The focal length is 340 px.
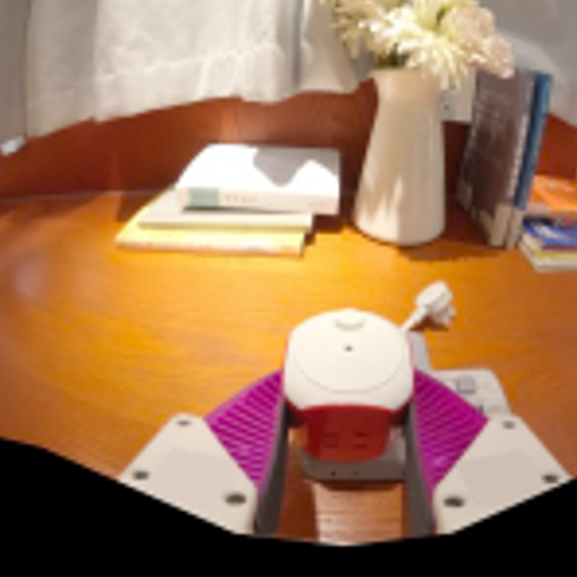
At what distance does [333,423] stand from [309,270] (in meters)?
0.276

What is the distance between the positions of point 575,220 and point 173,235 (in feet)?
1.910

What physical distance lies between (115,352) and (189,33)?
0.431 metres

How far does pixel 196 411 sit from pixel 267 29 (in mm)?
380

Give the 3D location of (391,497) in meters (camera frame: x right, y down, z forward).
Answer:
(0.059, 0.139, 0.183)

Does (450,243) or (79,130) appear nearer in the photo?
(450,243)

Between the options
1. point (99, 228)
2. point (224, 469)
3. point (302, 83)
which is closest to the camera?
point (224, 469)

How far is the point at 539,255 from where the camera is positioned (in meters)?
0.345

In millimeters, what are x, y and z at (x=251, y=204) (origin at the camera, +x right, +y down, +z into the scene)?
(-50, -107, 432)

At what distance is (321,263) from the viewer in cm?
39.6

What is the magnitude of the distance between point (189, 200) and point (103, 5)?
32.3cm

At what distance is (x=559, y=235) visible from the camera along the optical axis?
1.153 feet

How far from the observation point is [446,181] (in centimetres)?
50.6

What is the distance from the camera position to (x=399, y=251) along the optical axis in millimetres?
404

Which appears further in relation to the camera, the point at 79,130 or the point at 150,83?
the point at 79,130

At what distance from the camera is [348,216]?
48.7cm

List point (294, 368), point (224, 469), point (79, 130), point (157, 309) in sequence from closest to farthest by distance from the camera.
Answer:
point (224, 469) → point (294, 368) → point (157, 309) → point (79, 130)

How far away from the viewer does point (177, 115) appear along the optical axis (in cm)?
52.3

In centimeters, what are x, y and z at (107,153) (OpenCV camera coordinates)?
(-38.6, -25.4, 58.9)

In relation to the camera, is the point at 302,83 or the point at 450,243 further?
the point at 450,243

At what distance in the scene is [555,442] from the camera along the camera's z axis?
0.586 ft

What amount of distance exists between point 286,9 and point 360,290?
1.070 ft

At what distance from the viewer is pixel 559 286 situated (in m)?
0.315
